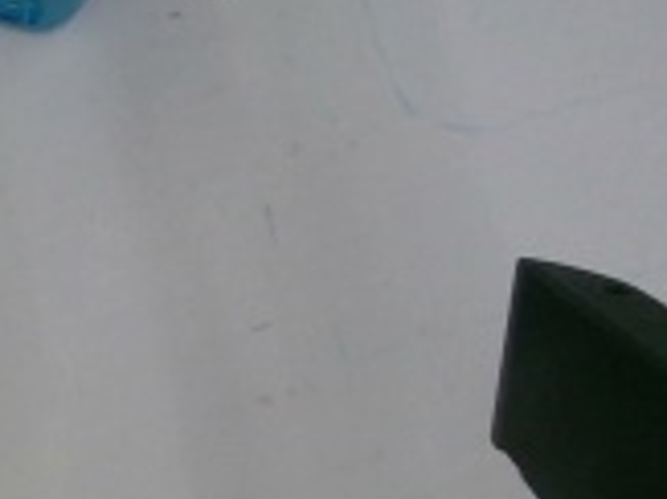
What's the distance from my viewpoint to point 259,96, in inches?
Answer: Looks like 13.7 in.
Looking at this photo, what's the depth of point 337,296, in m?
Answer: About 0.345 m.
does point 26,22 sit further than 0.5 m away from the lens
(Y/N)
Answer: N.
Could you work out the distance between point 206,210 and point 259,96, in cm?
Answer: My estimate is 5.0 cm.
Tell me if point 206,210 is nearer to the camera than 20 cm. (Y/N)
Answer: N.
